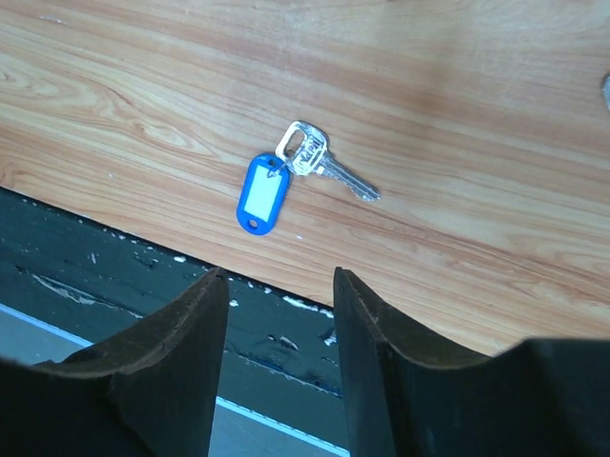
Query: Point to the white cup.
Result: Can't see any white cup.
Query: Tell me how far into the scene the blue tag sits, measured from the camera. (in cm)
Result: About 21.0 centimeters.
